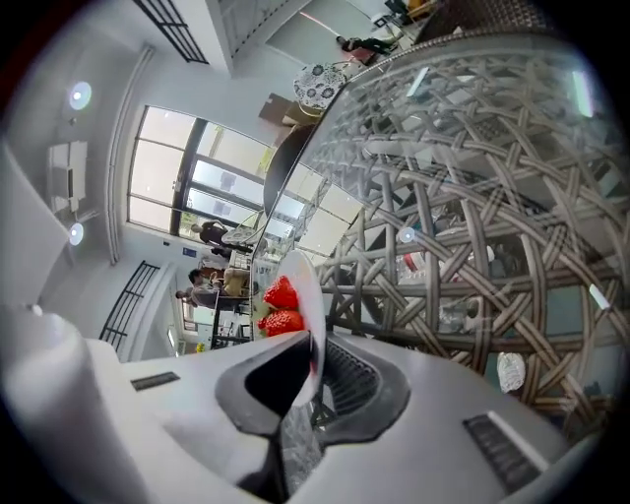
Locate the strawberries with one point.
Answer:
(281, 295)

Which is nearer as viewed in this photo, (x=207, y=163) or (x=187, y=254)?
(x=207, y=163)

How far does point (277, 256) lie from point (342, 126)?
0.257 metres

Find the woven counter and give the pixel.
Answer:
(462,225)

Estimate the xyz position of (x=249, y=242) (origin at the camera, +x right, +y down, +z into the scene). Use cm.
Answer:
(-57.4, -11.8, 123.4)

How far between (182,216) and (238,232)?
10.311 feet

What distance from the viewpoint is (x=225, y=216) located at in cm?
340.3

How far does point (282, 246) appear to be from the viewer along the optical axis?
0.879 feet

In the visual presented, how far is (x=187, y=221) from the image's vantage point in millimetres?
3094

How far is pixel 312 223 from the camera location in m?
0.200

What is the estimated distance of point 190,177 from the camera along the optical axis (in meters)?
2.583

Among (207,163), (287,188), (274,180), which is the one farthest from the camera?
(207,163)

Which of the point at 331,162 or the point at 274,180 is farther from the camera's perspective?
the point at 274,180

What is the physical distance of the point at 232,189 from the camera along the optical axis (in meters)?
3.096

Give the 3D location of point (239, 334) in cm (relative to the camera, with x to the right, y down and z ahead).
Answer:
(-74.2, 76.6, 127.5)

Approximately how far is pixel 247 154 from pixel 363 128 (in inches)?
145.15

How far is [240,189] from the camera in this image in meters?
3.158

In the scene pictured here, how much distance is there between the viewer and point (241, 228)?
1.464 metres

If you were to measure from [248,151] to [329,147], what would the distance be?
11.873ft
